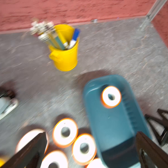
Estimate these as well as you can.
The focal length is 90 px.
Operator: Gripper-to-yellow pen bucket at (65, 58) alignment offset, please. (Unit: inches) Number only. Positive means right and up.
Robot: -3.0, +0.8
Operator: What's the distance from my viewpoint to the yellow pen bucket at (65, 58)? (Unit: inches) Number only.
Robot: 11.6
